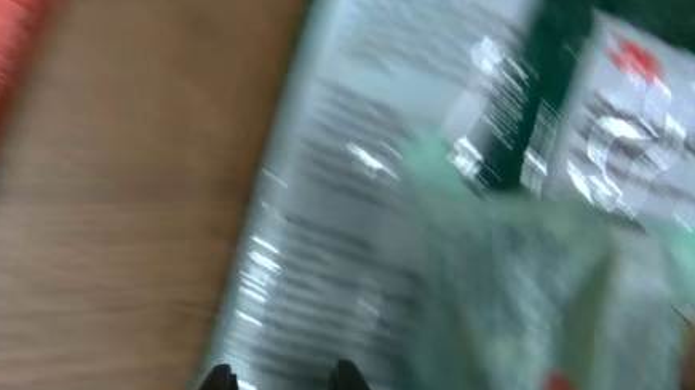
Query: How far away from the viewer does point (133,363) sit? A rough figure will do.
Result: 5 in
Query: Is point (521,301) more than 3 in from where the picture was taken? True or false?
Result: true
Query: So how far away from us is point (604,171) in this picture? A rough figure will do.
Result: 6 in
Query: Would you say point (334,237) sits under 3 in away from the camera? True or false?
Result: false
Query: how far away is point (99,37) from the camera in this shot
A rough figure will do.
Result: 5 in
